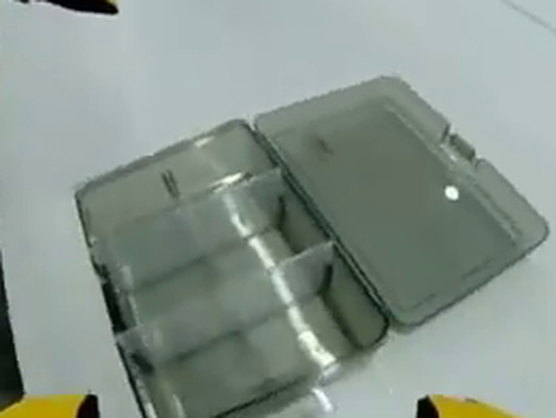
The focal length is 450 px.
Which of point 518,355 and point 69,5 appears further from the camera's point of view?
point 69,5

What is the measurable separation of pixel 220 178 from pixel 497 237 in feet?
0.581

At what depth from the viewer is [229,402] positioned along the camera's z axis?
21.8 centimetres

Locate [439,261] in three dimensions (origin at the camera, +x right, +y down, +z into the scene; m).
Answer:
(0.088, 0.028, 0.233)

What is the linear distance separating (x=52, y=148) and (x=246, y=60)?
18.9cm

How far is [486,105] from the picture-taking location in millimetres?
339

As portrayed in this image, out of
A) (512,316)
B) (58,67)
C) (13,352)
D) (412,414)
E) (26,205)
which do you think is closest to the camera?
(412,414)

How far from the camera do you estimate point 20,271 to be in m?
0.274

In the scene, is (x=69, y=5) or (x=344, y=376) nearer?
(x=344, y=376)

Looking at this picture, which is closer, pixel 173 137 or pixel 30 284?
pixel 30 284

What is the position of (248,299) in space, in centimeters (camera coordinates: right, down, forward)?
(-1.5, 4.6, 22.5)

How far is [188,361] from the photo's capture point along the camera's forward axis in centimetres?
23.3

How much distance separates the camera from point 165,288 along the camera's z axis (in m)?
0.261

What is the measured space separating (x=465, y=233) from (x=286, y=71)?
0.707 feet

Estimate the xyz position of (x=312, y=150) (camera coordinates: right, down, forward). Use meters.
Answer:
(0.022, -0.037, 0.282)

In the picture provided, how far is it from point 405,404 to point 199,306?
11.8 cm

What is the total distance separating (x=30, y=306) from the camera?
25.8 cm

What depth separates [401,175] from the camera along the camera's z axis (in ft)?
0.888

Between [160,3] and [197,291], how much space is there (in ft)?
1.255

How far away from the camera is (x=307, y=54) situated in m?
0.393

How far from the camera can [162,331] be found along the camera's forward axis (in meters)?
0.206

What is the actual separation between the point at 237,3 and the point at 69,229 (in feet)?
1.036

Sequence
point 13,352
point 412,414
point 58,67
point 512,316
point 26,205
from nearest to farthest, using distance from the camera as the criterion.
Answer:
point 412,414 → point 512,316 → point 13,352 → point 26,205 → point 58,67
